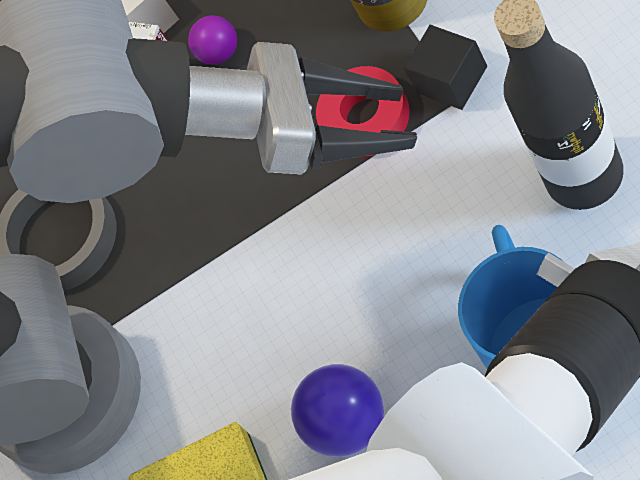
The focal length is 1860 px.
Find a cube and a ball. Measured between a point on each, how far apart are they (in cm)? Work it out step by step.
Cube: at (446, 66), depth ≈ 141.6 cm
Ball: at (336, 410), depth ≈ 130.4 cm
Offset across the image ≈ 26.5 cm
Depth offset = 141.6 - 130.4 = 11.2 cm
Distance = sqrt(offset across the image^2 + depth offset^2) = sqrt(26.5^2 + 11.2^2) = 28.8 cm
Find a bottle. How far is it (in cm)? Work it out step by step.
Location: (557, 110)
Edge pixels: (513, 118), (593, 86)
Span in the image = sqrt((593 - 513)^2 + (118 - 86)^2) = 86 px
Actual span ≈ 5.8 cm
Distance = focal length * actual span / span in the image = 1860 * 5.8 / 86 = 125.4 cm
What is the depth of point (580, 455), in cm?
130.2
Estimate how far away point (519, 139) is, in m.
1.421
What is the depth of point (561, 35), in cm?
144.7
